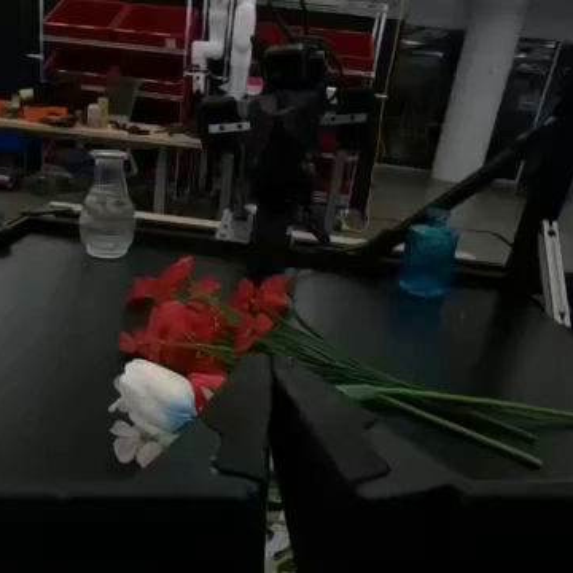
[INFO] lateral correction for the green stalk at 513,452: Right
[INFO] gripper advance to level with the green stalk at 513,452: 8.7 inches
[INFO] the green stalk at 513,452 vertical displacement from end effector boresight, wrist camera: Down by 7.4 inches
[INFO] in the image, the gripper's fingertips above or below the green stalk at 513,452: Above
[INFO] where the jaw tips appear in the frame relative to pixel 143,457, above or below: Above
